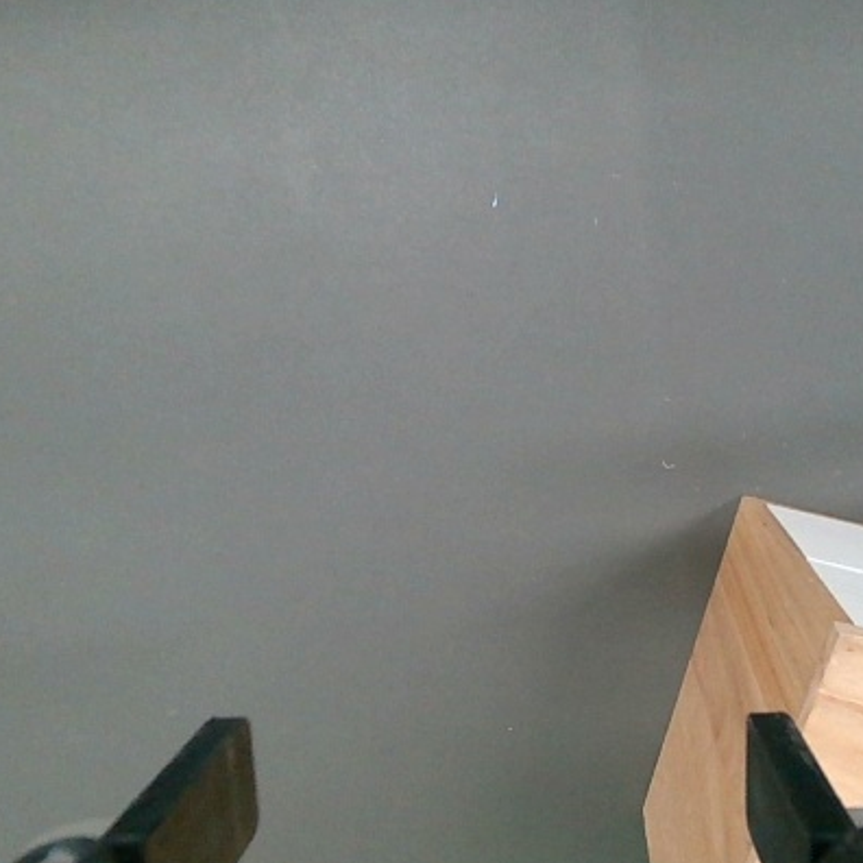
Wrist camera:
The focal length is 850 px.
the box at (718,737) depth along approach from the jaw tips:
12.5 in.
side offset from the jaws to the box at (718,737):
4.1 in to the right.
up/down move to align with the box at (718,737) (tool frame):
5.2 in down.
